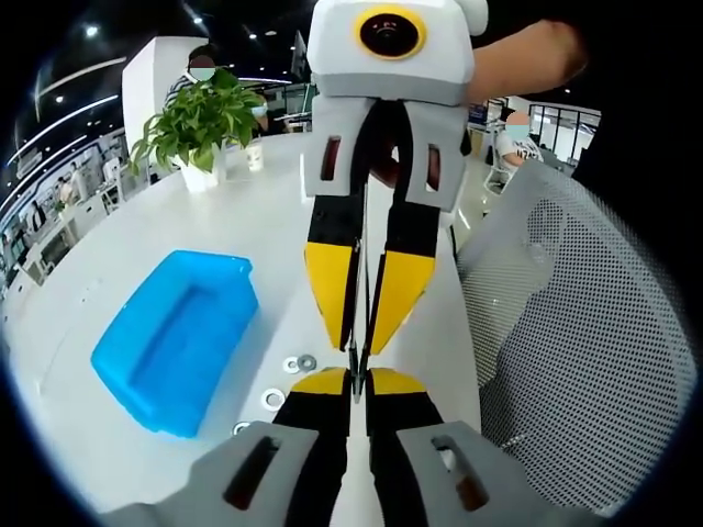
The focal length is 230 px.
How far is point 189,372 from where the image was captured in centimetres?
11.7

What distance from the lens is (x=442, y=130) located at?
0.096 m

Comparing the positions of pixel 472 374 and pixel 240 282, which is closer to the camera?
pixel 472 374

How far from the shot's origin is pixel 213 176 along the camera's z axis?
1.719ft

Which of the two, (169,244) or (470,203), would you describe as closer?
(169,244)

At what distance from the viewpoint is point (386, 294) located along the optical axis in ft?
0.310

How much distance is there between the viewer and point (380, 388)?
0.084 m

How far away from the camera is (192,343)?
12.4 centimetres

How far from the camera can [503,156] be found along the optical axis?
1524 mm

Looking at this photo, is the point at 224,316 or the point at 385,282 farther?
the point at 224,316

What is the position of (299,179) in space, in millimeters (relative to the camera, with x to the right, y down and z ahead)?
(-140, -211, 536)

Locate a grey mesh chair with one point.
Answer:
(582, 329)

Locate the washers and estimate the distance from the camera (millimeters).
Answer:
(303, 365), 172 millimeters

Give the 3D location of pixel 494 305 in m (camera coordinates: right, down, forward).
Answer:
(0.147, 0.043, 0.212)

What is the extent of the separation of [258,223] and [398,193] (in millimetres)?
318

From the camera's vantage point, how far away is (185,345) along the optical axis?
172mm

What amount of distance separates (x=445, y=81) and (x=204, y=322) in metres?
0.207

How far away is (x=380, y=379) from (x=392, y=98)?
0.450 ft

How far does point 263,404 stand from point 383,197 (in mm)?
395
